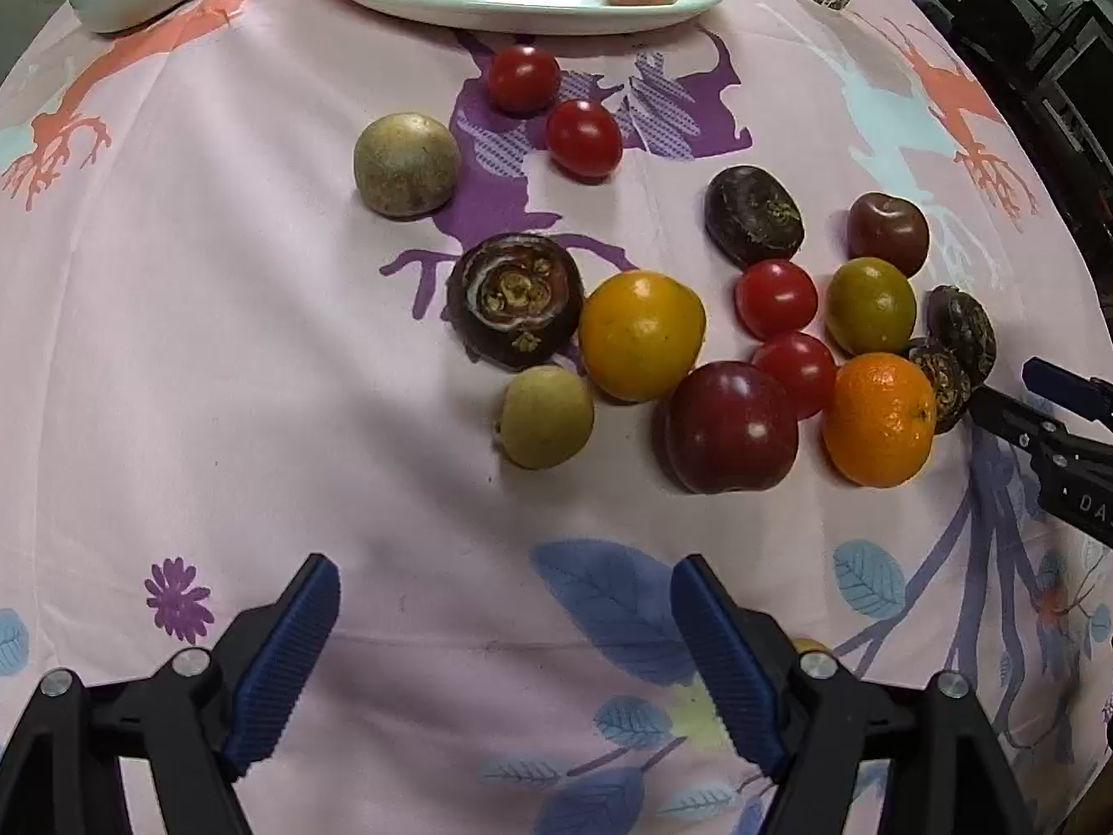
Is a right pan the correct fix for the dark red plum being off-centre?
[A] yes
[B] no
A
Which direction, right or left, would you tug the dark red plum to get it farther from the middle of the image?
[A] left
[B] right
B
